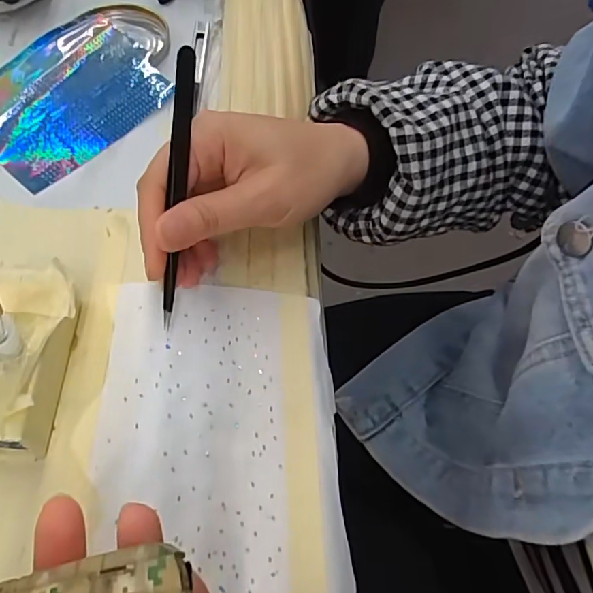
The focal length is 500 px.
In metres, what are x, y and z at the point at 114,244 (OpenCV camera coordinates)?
(-0.105, -0.030, 0.277)

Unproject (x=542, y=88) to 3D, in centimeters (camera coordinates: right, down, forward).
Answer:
(15.9, -13.7, 33.7)

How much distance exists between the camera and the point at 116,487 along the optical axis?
8.72 inches

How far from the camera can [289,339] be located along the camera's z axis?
26.1 cm

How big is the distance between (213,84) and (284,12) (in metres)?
0.096

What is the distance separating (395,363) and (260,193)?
0.822 feet

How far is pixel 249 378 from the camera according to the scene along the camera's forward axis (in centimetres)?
25.0

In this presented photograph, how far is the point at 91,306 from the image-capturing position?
257mm

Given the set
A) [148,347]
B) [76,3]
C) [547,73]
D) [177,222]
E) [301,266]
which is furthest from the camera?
[76,3]

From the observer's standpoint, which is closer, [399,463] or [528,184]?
[528,184]

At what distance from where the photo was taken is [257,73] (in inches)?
13.31

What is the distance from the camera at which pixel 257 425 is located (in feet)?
0.787

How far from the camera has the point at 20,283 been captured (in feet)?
0.737

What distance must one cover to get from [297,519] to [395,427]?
0.214 metres

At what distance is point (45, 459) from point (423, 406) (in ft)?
0.966

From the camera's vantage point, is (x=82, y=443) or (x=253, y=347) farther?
(x=253, y=347)

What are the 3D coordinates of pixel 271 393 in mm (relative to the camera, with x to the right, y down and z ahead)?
(-13, 46, 247)

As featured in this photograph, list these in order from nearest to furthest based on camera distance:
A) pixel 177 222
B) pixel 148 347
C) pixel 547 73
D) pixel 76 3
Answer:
pixel 177 222 < pixel 148 347 < pixel 547 73 < pixel 76 3

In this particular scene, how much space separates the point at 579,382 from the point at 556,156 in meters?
0.133

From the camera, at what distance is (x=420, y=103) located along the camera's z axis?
28.0 cm

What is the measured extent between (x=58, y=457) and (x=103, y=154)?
184 mm

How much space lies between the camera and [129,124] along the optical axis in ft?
1.043

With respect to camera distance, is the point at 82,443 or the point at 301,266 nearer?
the point at 82,443
